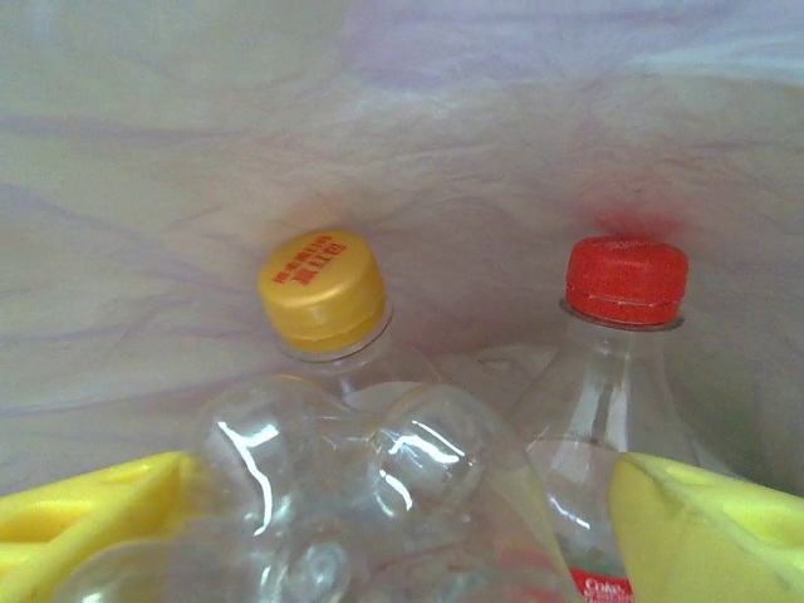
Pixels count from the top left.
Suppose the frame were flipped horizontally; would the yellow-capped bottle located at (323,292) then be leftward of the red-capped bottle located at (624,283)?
no
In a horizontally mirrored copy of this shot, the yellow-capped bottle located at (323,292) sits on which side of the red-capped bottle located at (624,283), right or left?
right
